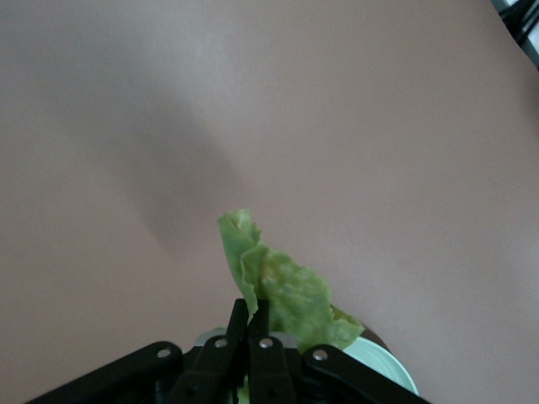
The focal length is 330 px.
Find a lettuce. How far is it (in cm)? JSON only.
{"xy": [304, 313], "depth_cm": 14.5}
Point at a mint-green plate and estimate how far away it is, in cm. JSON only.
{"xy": [364, 349], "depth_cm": 34.7}
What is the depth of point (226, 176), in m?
0.35
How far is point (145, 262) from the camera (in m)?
0.35
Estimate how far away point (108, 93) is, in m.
0.34
